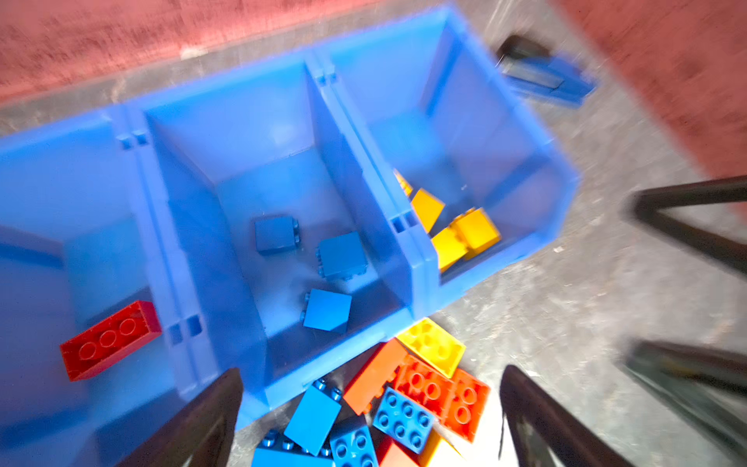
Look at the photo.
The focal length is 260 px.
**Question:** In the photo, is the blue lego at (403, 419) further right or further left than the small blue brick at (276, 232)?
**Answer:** Right

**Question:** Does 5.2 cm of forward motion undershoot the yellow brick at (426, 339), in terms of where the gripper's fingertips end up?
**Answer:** Yes

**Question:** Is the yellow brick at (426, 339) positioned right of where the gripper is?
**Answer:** Yes

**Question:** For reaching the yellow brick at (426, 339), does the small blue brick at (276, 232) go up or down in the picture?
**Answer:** Down

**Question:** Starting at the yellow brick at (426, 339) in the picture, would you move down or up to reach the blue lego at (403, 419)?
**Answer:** Down

